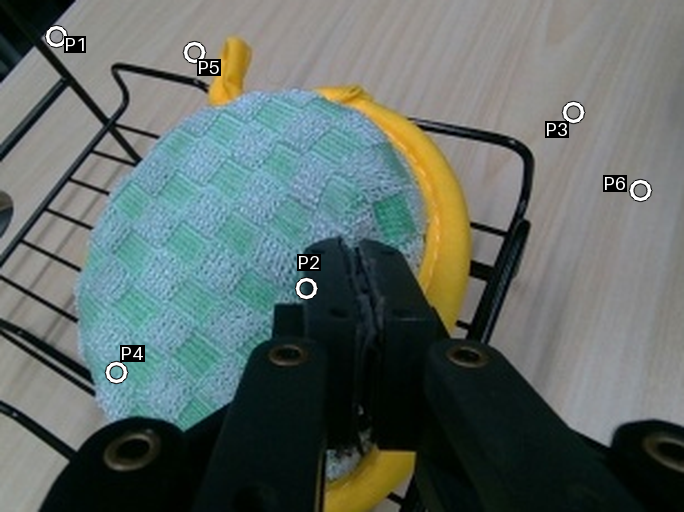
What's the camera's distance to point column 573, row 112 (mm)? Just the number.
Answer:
217
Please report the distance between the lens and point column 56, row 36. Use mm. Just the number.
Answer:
339
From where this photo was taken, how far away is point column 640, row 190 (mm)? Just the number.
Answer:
194
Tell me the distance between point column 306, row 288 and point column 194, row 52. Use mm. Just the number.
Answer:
257
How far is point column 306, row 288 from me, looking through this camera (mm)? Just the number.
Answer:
91
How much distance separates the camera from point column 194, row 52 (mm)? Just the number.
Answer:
294
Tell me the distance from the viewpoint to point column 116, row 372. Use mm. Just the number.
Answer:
124
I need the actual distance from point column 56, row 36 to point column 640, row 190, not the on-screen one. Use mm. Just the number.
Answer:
381
